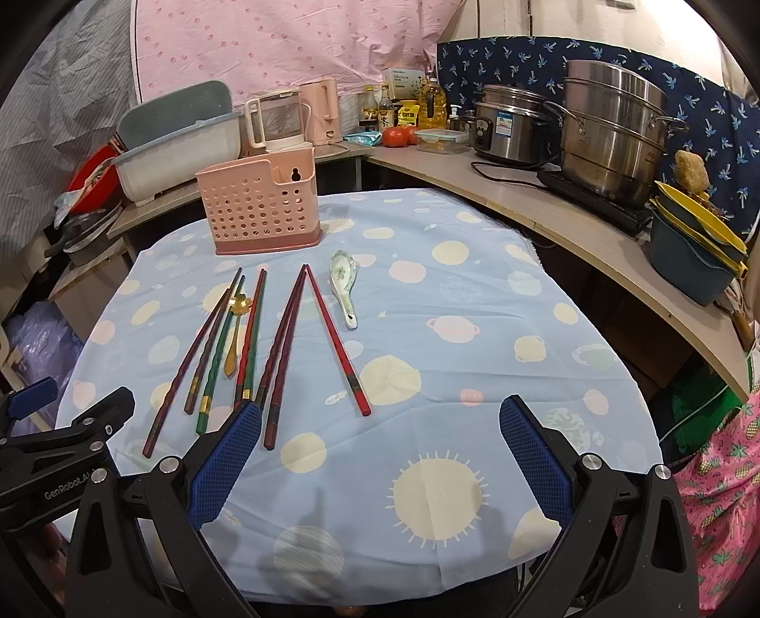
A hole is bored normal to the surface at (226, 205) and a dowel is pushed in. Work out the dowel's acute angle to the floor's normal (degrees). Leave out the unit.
90
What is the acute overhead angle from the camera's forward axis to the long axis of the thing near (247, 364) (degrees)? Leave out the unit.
11
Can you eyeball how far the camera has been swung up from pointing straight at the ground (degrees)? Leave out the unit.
50
